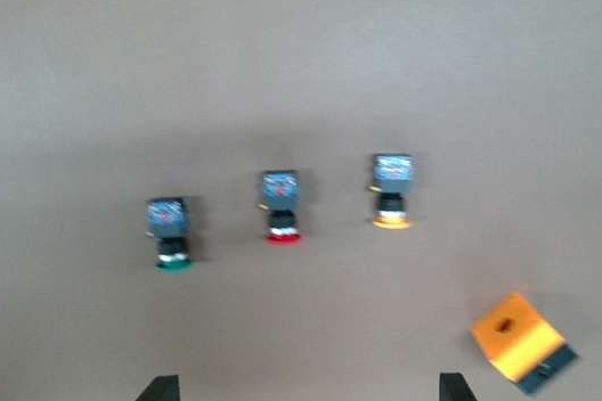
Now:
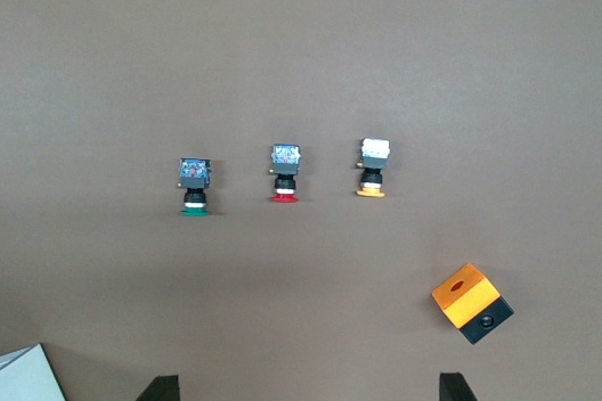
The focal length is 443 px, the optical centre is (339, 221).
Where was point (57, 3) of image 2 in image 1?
out of view
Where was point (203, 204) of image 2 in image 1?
[183, 254]
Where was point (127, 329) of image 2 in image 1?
[114, 398]
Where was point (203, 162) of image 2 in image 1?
[176, 203]
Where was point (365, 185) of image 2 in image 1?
[383, 213]
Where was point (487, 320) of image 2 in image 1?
[547, 369]
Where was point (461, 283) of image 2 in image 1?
[509, 321]
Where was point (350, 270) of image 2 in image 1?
[371, 311]
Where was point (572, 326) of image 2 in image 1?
out of view
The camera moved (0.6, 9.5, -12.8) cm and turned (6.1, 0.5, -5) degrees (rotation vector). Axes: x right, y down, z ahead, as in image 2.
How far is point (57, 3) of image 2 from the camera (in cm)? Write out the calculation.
In image 1: out of view, so can't triangulate
Depth: about 57.5 cm
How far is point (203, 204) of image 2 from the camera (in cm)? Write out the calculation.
In image 1: (183, 254)
Lens distortion: small
Without the rotation = (183, 254) rotated by (-6.1, -0.5, 5) degrees = (172, 288)
Disparity in y = 288 - 204 = 84 px
Pixels from centre = 288 - 221 = 67 px
Depth = (focal length * move down - pixels from centre * move ahead) / disparity = (443 * 9.5 - 67 * (-12.8)) / 84 = (4208.5 - (-857.6)) / 84 = 5066.1 / 84 = 60.3 cm
